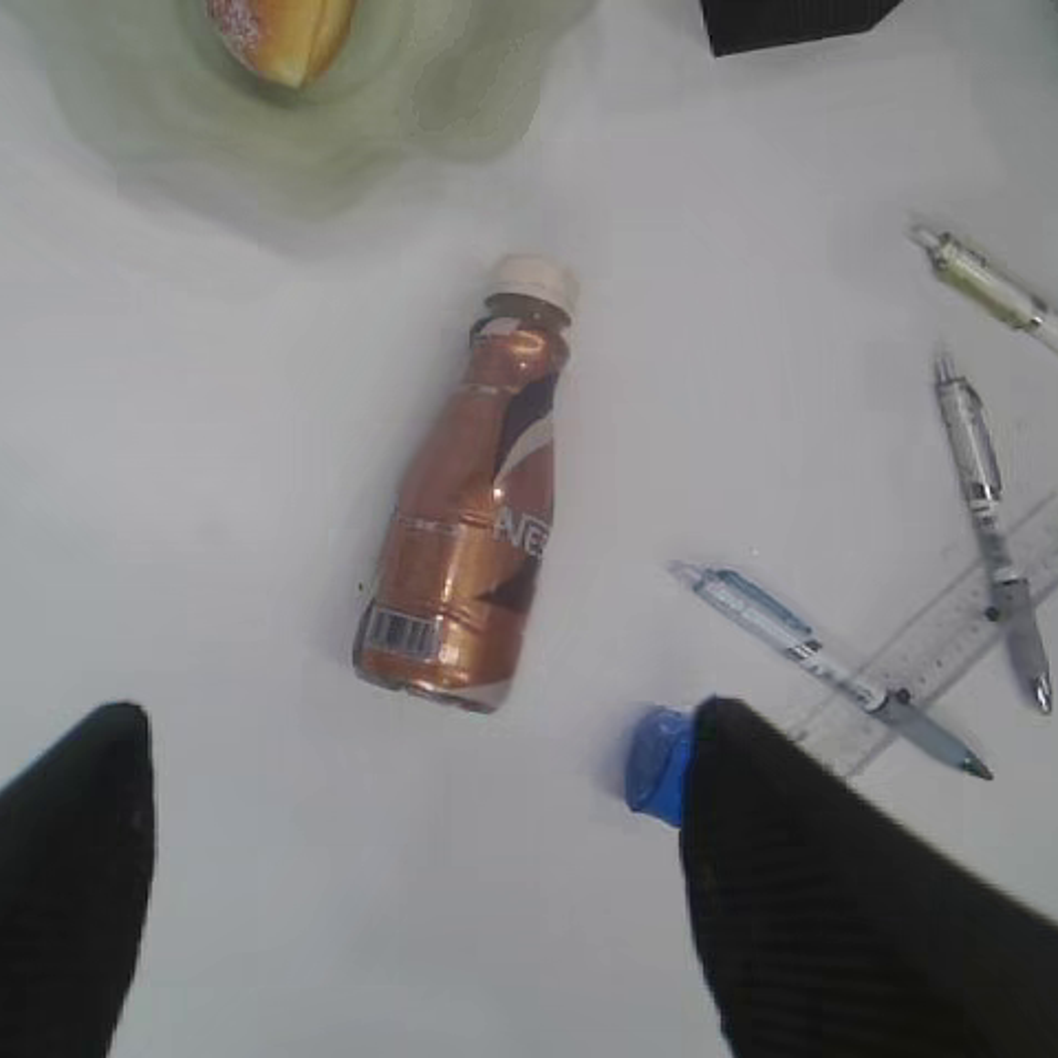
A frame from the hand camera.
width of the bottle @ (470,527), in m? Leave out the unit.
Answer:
0.050
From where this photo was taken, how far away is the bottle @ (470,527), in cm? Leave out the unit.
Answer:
36.2
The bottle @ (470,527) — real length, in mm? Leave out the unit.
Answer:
159
